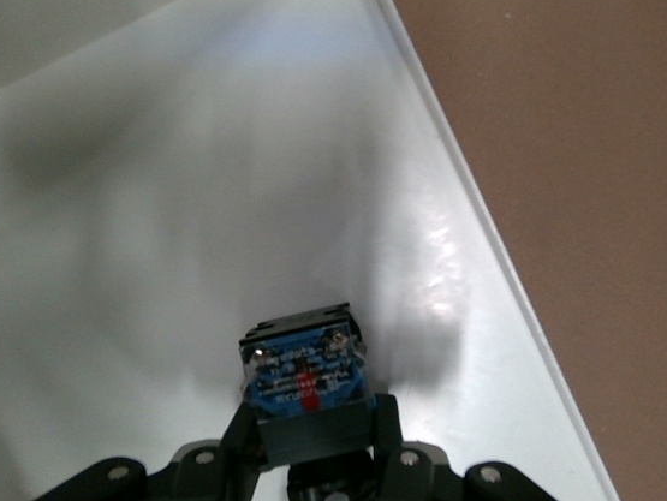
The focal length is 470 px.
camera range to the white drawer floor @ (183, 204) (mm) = 158
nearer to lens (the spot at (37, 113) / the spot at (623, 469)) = spot at (37, 113)
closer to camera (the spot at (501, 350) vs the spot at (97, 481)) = spot at (97, 481)
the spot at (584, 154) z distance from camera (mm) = 227
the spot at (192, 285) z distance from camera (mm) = 160
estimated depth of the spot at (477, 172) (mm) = 231
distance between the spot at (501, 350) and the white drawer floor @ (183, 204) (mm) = 120
